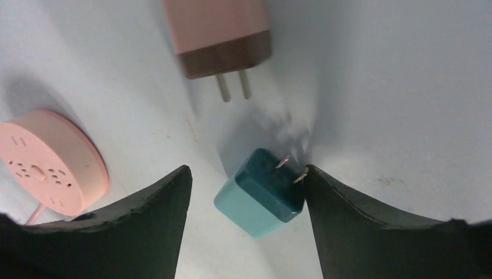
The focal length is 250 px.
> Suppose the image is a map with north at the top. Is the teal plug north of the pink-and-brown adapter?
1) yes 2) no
2
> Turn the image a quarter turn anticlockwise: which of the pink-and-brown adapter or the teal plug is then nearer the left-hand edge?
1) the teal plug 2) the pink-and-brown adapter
2
